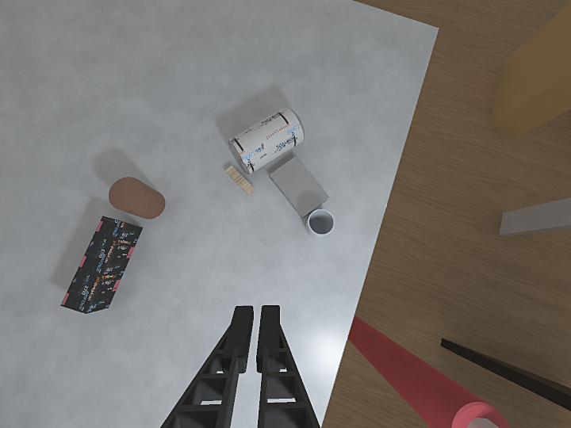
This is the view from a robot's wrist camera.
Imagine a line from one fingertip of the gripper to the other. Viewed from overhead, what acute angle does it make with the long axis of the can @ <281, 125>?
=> 33 degrees
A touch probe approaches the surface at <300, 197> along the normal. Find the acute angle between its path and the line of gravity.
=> 0 degrees
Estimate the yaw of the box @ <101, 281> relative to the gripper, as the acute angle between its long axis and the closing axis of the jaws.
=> 73 degrees
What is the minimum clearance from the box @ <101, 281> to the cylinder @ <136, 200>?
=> 15 mm
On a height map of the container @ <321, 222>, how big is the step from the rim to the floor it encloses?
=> 52 mm
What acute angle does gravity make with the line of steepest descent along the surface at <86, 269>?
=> 90 degrees
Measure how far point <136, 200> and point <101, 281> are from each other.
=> 129 mm
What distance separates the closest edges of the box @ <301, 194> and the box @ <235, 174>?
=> 34 mm
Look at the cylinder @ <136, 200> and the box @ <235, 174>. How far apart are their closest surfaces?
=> 118 mm
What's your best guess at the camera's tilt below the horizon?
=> 78 degrees
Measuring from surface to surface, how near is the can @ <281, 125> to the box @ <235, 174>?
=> 7 mm
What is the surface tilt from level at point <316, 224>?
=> 0 degrees
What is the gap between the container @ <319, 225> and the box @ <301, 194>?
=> 7 mm
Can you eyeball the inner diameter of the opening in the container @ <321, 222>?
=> 38 mm
